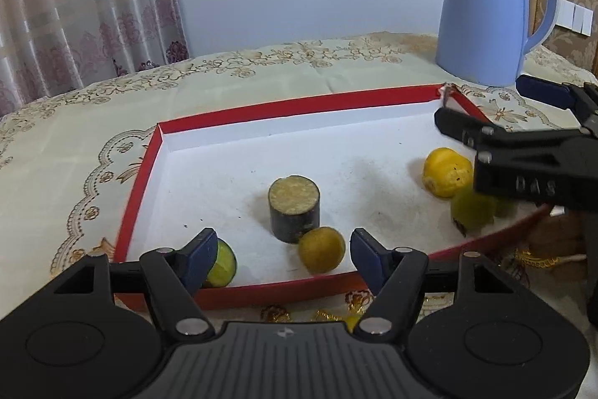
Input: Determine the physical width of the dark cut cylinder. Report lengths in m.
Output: 0.031 meters
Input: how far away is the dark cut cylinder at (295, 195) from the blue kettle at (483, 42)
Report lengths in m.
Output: 0.387 meters
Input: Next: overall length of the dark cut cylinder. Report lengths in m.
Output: 0.046 meters
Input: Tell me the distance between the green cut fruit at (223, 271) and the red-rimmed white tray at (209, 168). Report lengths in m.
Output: 0.129 meters
